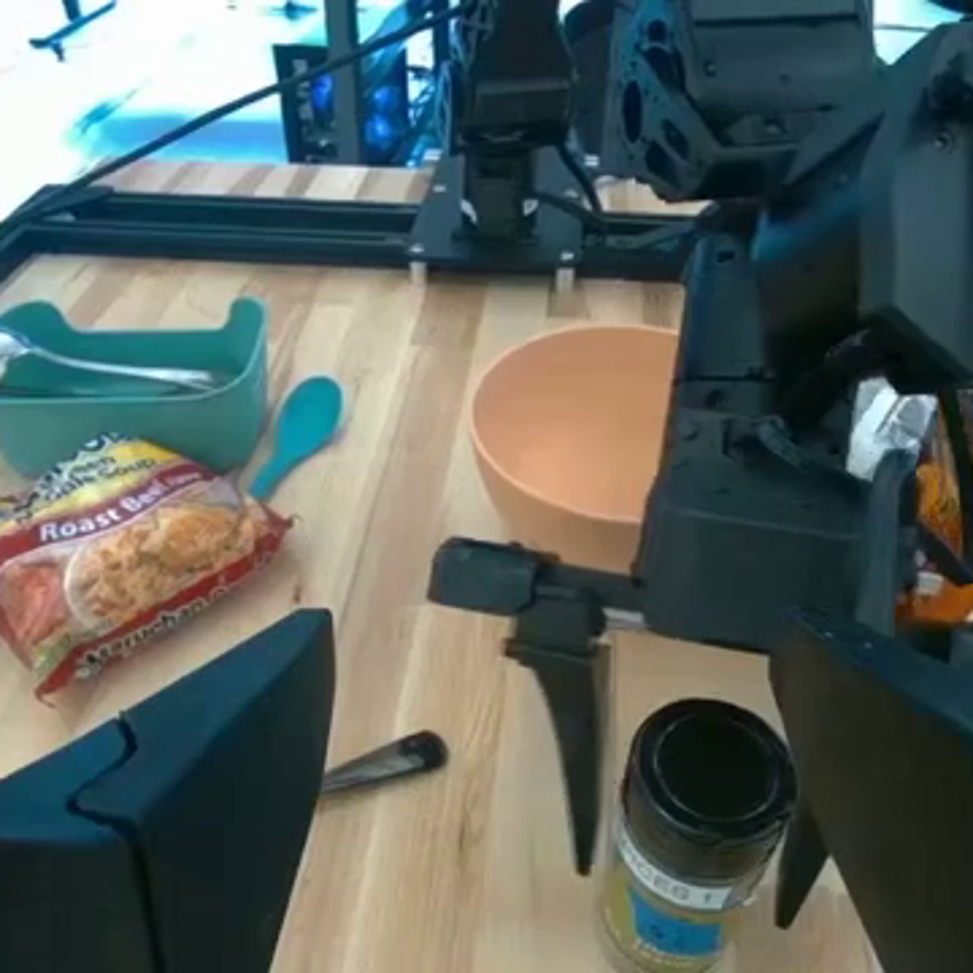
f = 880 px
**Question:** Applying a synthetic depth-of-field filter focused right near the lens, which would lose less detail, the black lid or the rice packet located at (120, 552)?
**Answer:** the black lid

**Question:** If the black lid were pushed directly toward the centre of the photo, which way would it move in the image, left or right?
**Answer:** left

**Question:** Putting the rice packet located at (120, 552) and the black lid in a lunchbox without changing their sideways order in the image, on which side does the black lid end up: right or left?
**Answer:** right

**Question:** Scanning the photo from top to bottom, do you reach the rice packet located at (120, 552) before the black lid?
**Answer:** yes

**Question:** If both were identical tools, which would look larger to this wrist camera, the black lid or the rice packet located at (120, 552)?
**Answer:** the black lid

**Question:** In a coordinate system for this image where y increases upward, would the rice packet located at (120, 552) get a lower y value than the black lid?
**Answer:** no

